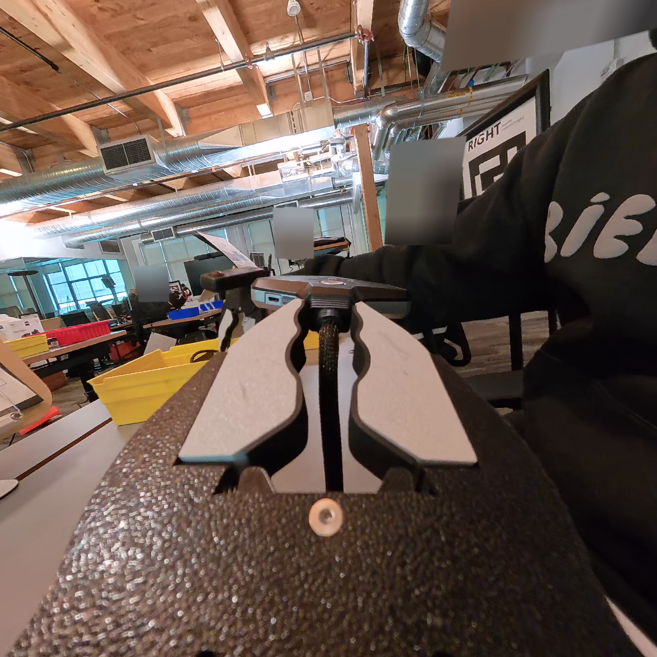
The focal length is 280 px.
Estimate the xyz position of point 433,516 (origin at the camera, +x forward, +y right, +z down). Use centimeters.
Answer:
(4.9, 1.9, 3.4)

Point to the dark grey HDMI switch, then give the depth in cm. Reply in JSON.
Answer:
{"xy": [330, 285], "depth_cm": 15.7}

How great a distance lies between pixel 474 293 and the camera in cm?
33.9

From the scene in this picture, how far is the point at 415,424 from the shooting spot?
7.0cm

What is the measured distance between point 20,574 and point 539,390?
554 mm

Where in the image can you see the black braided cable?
(329, 359)

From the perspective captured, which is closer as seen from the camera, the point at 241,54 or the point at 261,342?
the point at 261,342

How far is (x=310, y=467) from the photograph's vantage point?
1.066ft

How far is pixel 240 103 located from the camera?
3760 millimetres

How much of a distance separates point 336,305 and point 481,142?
2.320 ft

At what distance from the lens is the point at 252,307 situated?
50.2 cm

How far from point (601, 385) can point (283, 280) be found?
1.000ft

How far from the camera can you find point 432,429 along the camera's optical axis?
69 mm

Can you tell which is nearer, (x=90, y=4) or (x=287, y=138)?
(x=90, y=4)

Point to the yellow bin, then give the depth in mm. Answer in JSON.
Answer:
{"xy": [142, 376], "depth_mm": 507}

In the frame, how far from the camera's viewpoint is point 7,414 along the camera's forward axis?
0.378 m

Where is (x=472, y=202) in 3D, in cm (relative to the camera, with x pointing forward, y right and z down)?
(36.8, 19.2, -16.8)

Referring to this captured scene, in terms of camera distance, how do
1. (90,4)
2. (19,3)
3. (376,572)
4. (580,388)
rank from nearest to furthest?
(376,572) → (580,388) → (19,3) → (90,4)

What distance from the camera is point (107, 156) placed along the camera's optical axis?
3353 millimetres

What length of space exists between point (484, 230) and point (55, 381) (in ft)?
17.856
